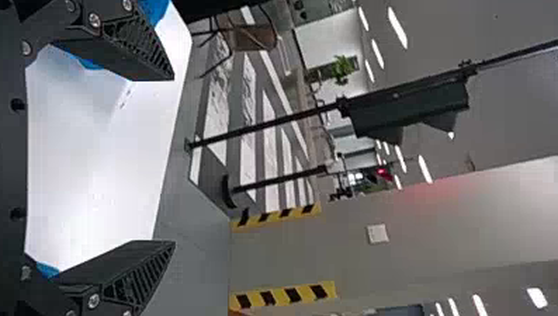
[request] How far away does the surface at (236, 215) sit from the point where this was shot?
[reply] approximately 9.1 feet
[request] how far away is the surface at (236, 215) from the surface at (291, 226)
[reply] approximately 2.0 feet
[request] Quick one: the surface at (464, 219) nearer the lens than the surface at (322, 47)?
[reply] yes
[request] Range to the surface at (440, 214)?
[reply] approximately 6.9 feet
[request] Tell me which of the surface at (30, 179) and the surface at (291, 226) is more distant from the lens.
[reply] the surface at (291, 226)
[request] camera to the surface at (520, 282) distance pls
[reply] approximately 6.9 feet
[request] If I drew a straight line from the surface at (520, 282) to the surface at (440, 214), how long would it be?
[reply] approximately 2.5 feet
